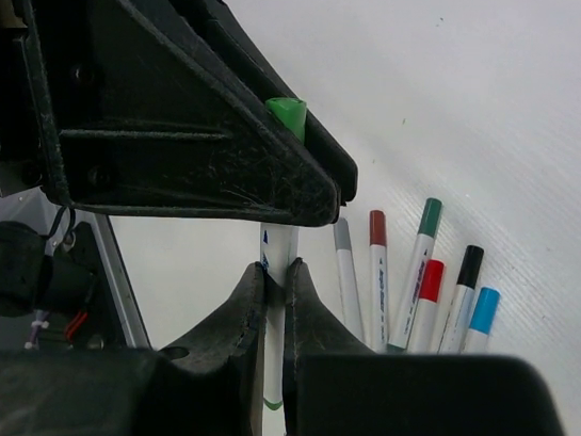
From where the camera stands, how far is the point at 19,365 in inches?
1.33

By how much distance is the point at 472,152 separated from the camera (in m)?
0.33

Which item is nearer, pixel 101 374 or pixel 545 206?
pixel 101 374

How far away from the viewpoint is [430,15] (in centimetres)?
39.2

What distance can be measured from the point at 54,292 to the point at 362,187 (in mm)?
353

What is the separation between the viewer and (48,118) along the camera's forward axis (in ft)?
0.37

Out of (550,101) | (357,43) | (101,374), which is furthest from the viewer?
(357,43)

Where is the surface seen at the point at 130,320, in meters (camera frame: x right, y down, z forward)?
(-0.175, 0.112, 0.461)

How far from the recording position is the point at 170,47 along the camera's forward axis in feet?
0.35

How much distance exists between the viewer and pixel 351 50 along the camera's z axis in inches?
16.82

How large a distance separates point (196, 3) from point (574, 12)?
0.33 metres

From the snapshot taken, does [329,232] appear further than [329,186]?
Yes

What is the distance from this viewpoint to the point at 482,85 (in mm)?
342

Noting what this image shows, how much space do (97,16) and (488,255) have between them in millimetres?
281

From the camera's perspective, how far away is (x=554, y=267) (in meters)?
0.27

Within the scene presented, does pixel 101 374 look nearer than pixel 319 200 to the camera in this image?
Yes

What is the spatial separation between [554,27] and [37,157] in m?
0.37

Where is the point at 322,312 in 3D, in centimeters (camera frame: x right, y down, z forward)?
(0.7, 2.2, 9.7)

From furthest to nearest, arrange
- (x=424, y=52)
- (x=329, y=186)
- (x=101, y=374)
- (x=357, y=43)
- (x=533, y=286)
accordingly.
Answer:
(x=357, y=43) → (x=424, y=52) → (x=533, y=286) → (x=329, y=186) → (x=101, y=374)

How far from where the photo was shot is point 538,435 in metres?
0.03

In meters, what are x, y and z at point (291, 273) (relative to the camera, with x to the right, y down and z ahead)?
(0.000, 0.017, 0.129)

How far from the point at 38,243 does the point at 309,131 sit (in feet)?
1.38
